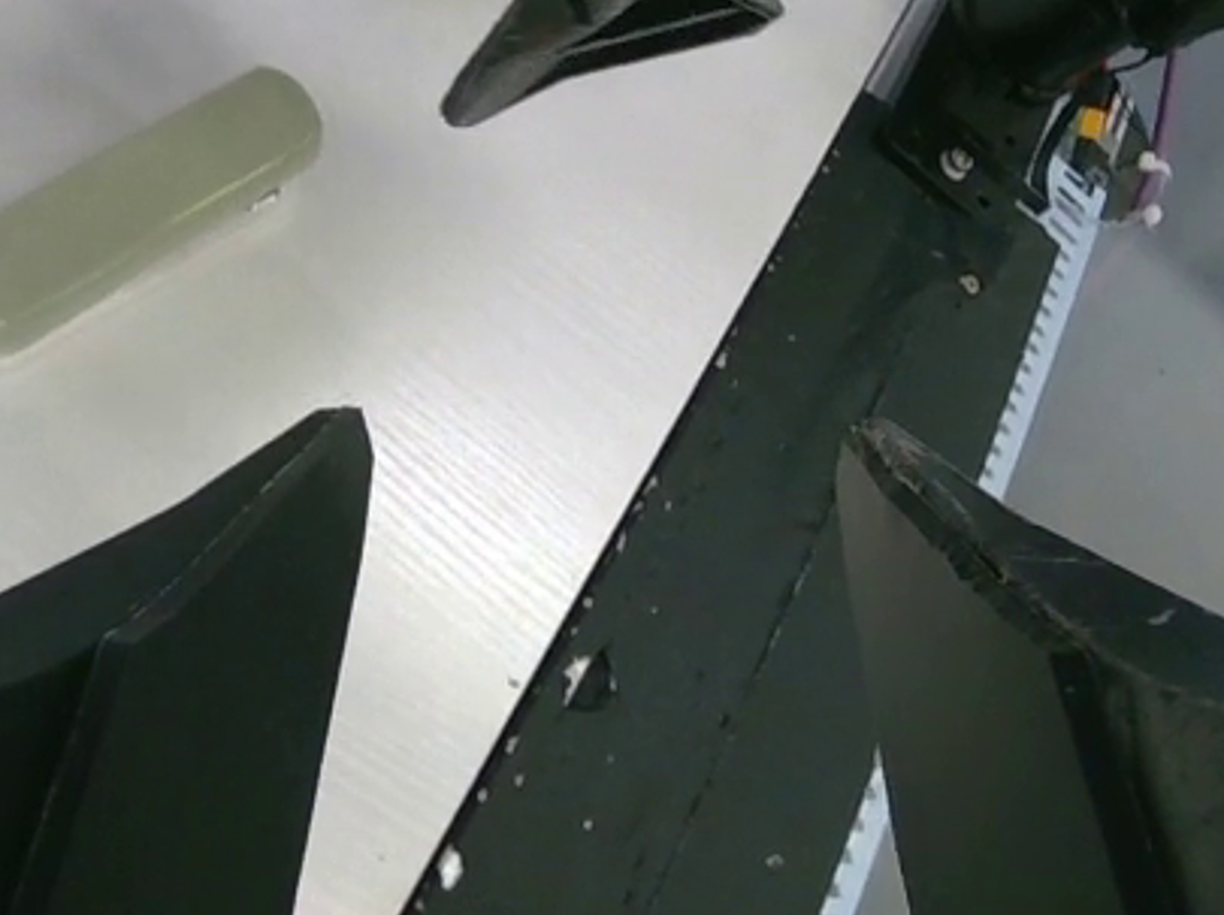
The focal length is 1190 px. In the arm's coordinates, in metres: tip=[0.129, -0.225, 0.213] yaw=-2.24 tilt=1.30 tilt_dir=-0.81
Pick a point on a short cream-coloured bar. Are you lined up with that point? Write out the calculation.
Short cream-coloured bar: pixel (122, 212)
Where the gripper would land if lowered straight down: (269, 627)
Error right in the image ~ -0.056 m
Error up in the image ~ 0.090 m
Image right, in the arm's axes = (cos(yaw), sin(yaw)) = (cos(-2.24), sin(-2.24)) = (-0.620, -0.784)
Image up, in the arm's axes = (-sin(yaw), cos(yaw)) = (0.784, -0.620)
Move = error right * image right + error up * image up = -0.056 * (-0.620, -0.784) + 0.090 * (0.784, -0.620) = (0.105, -0.012) m
Target = tip + move = (0.129, -0.225) + (0.105, -0.012) = (0.234, -0.237) m
Distance to move = sqrt(0.105**2 + (-0.012)**2) = 0.106 m
Lined up (within 0.02 m)? 0.106 >= 0.02, so no
